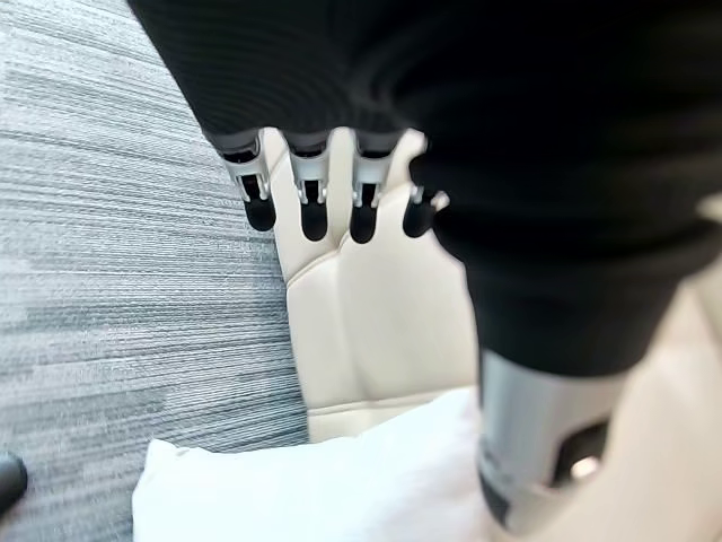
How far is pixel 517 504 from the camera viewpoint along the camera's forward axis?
8.1 centimetres

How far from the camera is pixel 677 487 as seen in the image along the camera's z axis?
0.260 meters

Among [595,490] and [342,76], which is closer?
[342,76]

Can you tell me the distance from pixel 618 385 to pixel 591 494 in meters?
0.220

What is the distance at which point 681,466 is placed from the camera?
0.272m

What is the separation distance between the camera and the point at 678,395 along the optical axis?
0.305 m

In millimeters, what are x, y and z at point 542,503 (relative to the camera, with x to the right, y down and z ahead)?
(38, 47, 78)

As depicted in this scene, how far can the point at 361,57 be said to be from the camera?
0.191 feet

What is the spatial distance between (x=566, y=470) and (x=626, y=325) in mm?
34

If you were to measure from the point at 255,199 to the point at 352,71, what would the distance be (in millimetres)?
108

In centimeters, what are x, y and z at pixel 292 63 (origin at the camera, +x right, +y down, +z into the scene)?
(-1.4, -4.2, 6.5)

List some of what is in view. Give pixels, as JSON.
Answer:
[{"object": "cushion", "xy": [305, 492]}]

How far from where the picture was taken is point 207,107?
0.267 ft

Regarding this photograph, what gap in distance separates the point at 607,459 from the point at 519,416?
22.4 cm

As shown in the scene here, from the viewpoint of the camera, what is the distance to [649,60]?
41mm

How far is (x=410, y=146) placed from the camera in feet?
1.157

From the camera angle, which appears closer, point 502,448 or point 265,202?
point 502,448

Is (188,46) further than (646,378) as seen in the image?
No
